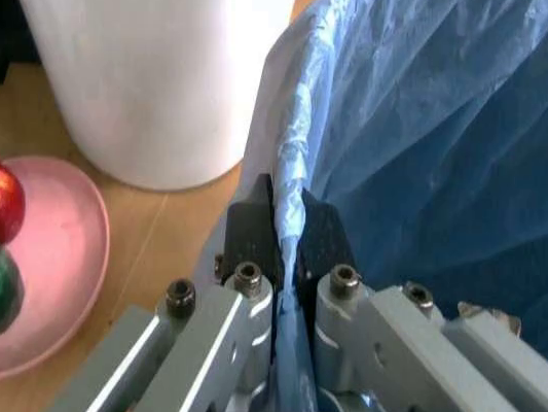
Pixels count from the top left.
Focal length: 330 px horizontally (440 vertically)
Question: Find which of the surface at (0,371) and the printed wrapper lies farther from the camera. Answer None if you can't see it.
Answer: None

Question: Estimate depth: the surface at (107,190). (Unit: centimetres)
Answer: 45.2 centimeters

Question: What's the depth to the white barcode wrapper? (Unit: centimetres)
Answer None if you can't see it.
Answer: None

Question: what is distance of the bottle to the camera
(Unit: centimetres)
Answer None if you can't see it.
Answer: None

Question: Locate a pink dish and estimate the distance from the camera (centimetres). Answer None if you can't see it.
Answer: (58,266), 39.2 centimeters

